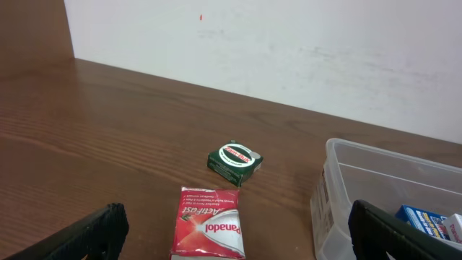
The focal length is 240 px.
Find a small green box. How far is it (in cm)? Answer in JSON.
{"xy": [233, 161], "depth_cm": 34.3}
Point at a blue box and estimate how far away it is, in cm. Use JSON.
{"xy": [426, 220], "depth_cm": 29.5}
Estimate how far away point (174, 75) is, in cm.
63.2
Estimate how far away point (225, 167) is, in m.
0.337
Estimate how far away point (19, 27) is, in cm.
49.8
